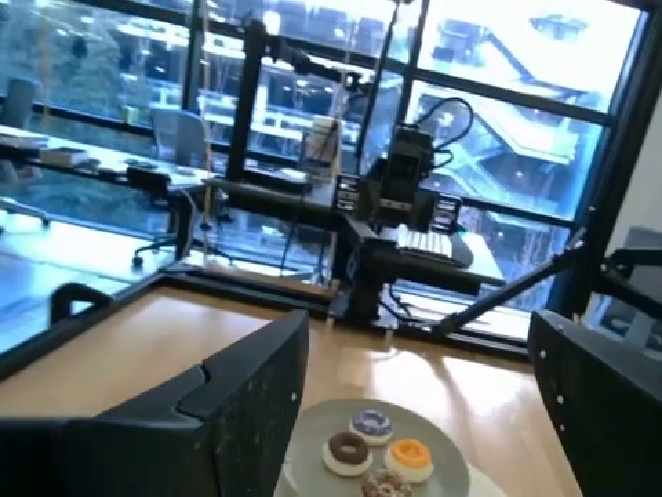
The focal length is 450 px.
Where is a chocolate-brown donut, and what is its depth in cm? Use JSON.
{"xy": [349, 450], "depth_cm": 45.8}
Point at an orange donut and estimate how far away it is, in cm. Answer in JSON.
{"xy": [411, 453], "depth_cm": 47.5}
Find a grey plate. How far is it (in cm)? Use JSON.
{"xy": [322, 420], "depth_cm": 49.6}
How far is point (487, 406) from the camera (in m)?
0.646
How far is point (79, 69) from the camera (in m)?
3.138
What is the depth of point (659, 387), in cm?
6.9
